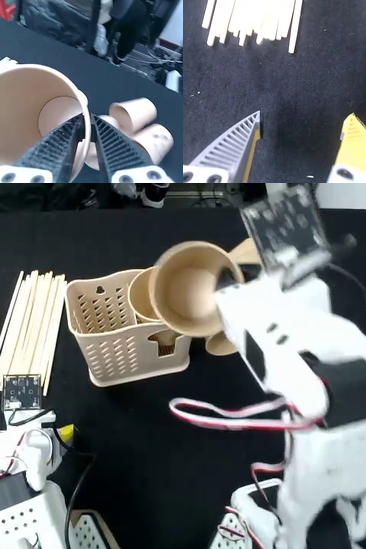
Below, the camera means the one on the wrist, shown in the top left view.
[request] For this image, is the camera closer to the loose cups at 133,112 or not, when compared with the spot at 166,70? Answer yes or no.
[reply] Yes
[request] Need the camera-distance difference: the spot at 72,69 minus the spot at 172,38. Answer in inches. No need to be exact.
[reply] -42
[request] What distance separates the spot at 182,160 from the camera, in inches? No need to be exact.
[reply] 15
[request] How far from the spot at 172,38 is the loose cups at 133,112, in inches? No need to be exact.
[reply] 56
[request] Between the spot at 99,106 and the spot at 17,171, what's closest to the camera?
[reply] spot at 17,171
